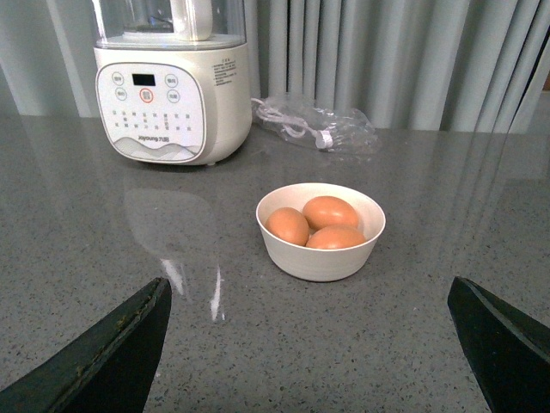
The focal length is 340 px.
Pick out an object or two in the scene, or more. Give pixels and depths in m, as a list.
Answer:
- white bowl (322, 258): 0.274 m

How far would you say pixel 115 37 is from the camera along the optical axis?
445 millimetres

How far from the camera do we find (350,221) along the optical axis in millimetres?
331

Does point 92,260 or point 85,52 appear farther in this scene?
point 85,52

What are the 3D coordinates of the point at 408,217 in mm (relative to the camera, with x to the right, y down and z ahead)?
(156, 8, 401)

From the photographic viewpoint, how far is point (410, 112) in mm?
708

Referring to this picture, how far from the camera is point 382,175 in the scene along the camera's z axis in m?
0.504

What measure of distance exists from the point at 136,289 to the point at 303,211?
17.3 cm

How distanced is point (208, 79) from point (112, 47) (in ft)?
0.405

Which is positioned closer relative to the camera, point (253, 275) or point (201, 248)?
point (253, 275)

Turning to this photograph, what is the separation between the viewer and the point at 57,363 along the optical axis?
0.216 feet

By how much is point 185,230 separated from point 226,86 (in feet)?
0.685

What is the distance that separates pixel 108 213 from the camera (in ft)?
1.320

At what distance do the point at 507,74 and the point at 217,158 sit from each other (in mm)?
556

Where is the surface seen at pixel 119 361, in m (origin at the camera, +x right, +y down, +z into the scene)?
(-0.034, 0.033, 0.074)

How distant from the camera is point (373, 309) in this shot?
0.276 metres

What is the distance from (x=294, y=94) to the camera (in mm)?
672
